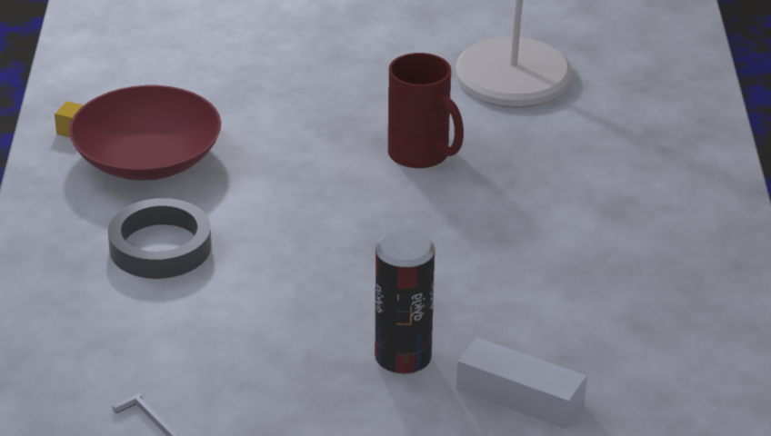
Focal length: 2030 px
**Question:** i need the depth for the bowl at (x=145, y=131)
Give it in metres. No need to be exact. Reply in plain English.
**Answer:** Maybe 2.2 meters.

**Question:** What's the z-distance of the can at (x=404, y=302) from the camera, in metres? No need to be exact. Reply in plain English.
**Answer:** I'd say 1.8 meters.

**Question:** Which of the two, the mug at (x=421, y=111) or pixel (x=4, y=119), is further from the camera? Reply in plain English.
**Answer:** That's pixel (x=4, y=119).

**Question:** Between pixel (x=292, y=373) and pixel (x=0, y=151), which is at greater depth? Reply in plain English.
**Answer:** Pixel (x=0, y=151) is further.

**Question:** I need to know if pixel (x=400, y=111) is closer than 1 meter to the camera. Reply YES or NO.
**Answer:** NO

